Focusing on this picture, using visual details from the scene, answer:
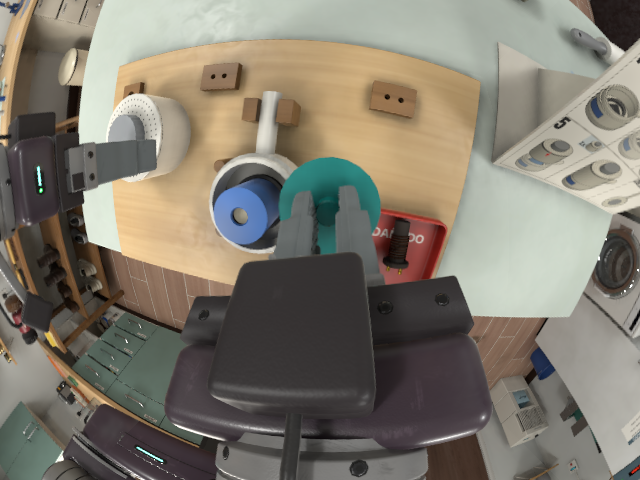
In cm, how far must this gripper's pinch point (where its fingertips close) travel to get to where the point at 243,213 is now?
9.6

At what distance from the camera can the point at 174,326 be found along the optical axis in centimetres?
165.3

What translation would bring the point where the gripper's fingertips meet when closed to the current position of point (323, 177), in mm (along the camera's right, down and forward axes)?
(-3, -20, 1)

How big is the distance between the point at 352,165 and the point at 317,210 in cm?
3.8

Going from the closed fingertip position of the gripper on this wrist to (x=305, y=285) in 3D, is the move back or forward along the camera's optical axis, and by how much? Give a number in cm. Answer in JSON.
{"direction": "back", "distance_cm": 10.6}

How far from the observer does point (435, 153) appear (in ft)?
0.842

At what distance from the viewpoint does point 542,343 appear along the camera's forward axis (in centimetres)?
127.8

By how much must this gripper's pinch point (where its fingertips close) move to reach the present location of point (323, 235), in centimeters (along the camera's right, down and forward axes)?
(-0.3, 1.9, 1.6)

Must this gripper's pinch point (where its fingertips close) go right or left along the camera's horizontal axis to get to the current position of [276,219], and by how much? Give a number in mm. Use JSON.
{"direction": "left", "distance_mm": 55}

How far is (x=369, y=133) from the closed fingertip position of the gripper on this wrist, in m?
0.152

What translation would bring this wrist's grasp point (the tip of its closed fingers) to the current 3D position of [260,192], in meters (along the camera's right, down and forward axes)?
(-0.059, -0.021, 0.055)

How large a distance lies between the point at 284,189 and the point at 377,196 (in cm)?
6.4

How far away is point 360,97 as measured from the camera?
24.2 centimetres

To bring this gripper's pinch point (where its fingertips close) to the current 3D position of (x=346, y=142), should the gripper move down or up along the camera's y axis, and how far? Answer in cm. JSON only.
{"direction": "up", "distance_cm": 9.1}

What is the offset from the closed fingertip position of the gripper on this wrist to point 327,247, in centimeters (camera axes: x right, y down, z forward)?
(0.0, 2.7, 2.0)

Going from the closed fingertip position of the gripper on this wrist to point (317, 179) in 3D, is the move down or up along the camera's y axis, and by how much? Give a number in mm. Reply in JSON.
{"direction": "up", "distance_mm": 19}

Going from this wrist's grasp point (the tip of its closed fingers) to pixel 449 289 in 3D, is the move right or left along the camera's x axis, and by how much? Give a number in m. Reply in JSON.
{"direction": "right", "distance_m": 0.035}

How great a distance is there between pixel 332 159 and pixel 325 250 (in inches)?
2.58

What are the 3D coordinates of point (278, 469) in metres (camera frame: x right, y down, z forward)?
(-0.008, 0.046, 0.032)

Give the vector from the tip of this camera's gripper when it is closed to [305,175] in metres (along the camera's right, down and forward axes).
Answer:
(-0.015, -0.021, 0.001)
